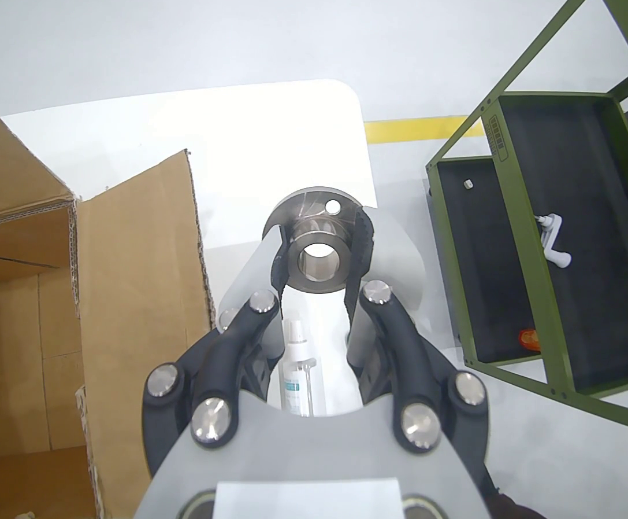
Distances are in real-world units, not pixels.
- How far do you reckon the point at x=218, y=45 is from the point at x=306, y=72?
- The straight-line distance between the point at x=218, y=45 and the point at x=306, y=72 is 40.3 cm.
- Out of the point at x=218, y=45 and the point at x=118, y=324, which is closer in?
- Comparing how far the point at x=218, y=45 and the point at x=118, y=324 are from the camera, the nearer is the point at x=118, y=324.
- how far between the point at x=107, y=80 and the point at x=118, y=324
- The Euclidean distance from the point at x=107, y=80 to the point at x=118, y=324 measures 139.1 cm.
